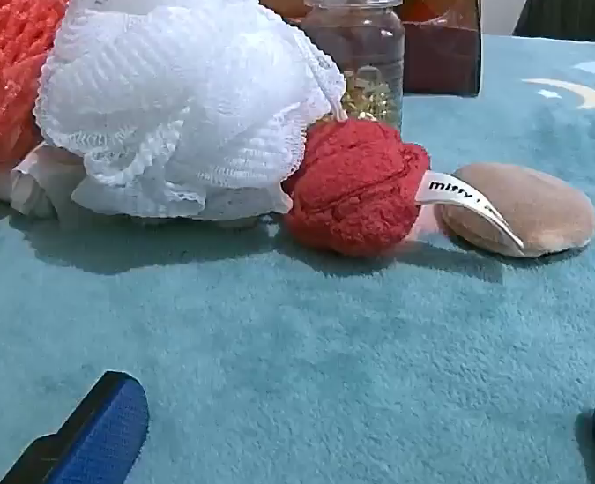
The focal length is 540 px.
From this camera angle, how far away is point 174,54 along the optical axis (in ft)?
0.433

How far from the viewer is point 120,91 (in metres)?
0.134

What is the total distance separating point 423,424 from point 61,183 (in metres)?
0.138

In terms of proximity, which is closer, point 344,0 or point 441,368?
point 441,368

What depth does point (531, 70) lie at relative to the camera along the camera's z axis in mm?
361

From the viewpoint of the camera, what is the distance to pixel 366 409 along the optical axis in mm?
112

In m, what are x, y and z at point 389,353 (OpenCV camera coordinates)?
(0.021, 0.027, 0.126)

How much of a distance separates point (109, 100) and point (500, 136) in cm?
18.3

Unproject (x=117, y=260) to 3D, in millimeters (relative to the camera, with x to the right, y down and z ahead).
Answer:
(-57, 6, 166)

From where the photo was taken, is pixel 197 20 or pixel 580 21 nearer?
pixel 197 20

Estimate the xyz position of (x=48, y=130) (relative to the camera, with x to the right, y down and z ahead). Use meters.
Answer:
(-0.072, -0.031, 0.143)

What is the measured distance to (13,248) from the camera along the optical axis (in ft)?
0.574

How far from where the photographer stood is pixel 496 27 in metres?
1.278

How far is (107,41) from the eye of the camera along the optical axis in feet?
0.445

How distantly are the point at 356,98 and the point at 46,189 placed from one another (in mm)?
122

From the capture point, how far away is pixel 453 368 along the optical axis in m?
0.120

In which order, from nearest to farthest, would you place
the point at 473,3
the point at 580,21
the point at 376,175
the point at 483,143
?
1. the point at 376,175
2. the point at 483,143
3. the point at 473,3
4. the point at 580,21

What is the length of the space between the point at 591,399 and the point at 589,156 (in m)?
0.153

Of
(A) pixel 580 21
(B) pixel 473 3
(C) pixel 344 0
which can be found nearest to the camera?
(C) pixel 344 0

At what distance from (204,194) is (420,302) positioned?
6.6 centimetres

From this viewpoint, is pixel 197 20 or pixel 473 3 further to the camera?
pixel 473 3

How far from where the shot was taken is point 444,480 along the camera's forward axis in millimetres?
94
